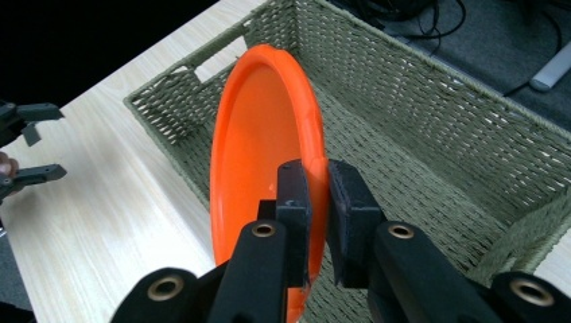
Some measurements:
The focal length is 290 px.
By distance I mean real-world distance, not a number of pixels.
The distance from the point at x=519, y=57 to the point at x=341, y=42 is 138.1 centimeters.
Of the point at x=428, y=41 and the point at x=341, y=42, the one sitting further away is the point at x=428, y=41.
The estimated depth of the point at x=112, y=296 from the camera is 35.5 centimeters.
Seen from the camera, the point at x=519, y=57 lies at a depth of 130.3 centimeters.
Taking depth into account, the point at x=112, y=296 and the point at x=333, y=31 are 43.2 centimeters apart.
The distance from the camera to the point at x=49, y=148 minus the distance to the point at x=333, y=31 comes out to 10.2 centimeters.
